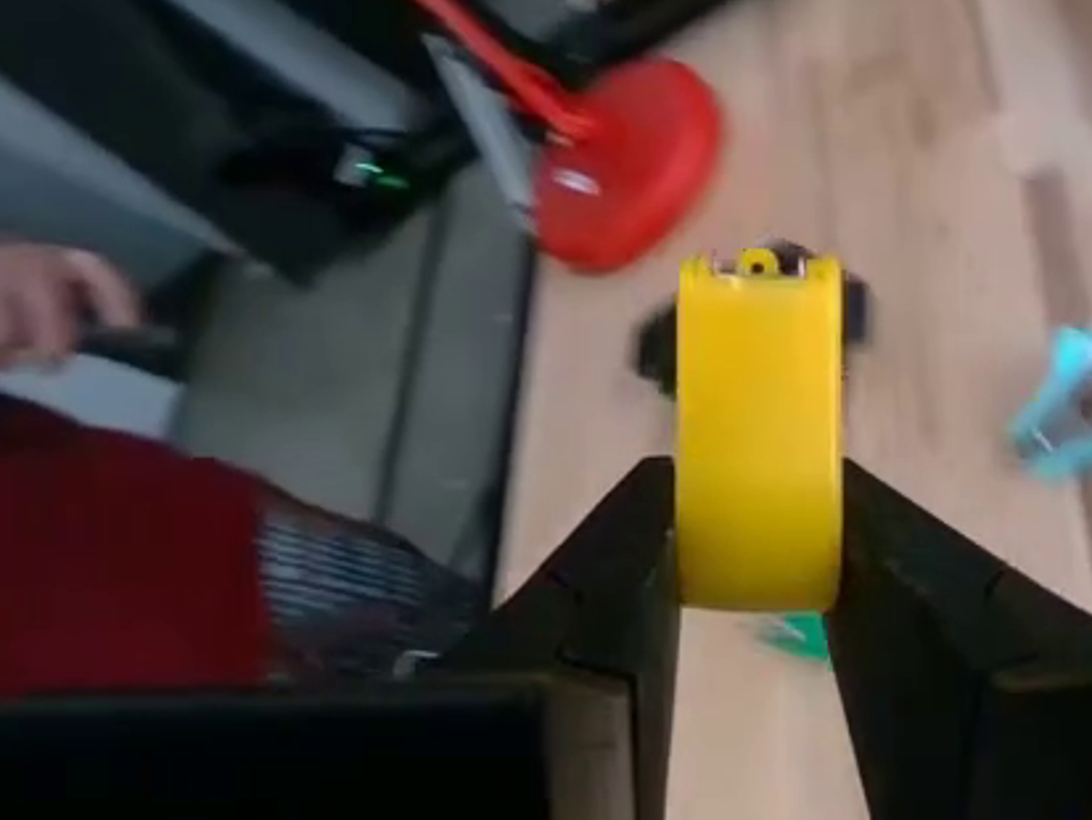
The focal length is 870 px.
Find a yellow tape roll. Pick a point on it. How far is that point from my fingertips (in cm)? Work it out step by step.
Where the fingertips would meet: at (755, 492), depth ≈ 10.9 cm
Yellow tape roll: at (754, 313), depth ≈ 9.3 cm
Forward = object depth − fingertip depth = 9.3 − 10.9 = -1.6 cm
Right of the fingertips ≈ -0.2 cm
Down from the fingertips ≈ -2.2 cm
Straight-line distance = √(forward² + right² + down²) = √((-1.6)² + (-0.2)² + (-2.2)²) = 2.7 cm
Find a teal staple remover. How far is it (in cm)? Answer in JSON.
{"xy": [1085, 427], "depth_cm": 30.5}
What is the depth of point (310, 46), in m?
2.847
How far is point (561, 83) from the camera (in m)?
0.614
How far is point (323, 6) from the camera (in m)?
2.836
